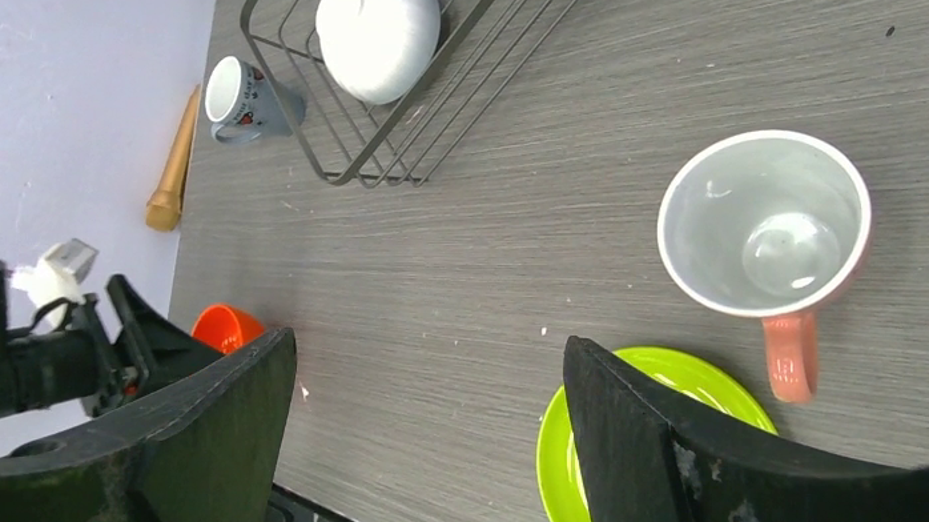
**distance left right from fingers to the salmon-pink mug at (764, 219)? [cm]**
It's 18.7cm right.

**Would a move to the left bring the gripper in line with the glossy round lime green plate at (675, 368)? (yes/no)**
no

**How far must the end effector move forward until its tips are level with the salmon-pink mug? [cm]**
The salmon-pink mug: 15.0cm.

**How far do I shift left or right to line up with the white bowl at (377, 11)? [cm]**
4.7cm left to line up with the white bowl.

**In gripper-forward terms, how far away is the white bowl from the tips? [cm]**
Estimated 38.1cm.

